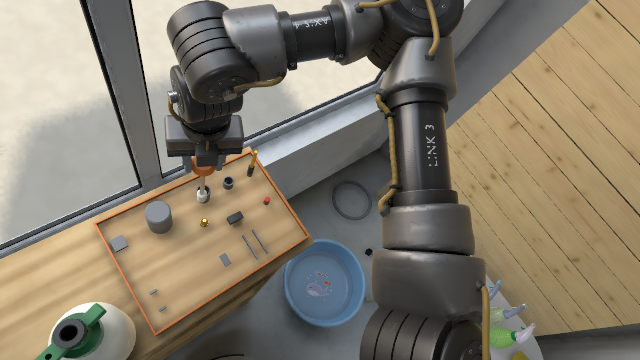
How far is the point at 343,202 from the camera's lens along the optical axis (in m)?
2.02

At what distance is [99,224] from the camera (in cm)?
83.3

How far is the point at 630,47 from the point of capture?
100.9 cm

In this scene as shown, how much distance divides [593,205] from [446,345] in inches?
48.19

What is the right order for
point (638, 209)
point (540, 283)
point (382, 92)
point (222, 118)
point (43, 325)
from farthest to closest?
point (540, 283), point (638, 209), point (43, 325), point (222, 118), point (382, 92)

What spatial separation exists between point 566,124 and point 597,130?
0.283 feet

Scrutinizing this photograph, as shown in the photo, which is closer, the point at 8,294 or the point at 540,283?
the point at 8,294

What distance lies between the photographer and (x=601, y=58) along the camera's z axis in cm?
106.7

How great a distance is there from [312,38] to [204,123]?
0.19 metres

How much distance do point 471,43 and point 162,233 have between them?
4.427 feet

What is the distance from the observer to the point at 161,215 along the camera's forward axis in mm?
805

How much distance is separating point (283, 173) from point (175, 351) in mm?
842

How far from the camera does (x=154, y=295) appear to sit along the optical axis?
80.5cm

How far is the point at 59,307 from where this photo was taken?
0.75 meters

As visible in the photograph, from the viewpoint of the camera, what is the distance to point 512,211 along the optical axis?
4.848 ft

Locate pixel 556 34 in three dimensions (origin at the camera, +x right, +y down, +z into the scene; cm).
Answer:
(72.0, -44.3, 112.8)

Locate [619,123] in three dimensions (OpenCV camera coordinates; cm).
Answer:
(88.6, -16.7, 109.5)

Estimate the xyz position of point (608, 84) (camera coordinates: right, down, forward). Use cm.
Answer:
(84.0, -27.8, 107.8)

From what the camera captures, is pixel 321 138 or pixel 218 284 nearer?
pixel 218 284

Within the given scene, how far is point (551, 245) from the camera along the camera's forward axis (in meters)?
1.41

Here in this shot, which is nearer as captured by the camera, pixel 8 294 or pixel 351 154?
pixel 8 294

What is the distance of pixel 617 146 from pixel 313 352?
4.517 feet

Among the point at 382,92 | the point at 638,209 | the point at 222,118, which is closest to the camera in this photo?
the point at 382,92
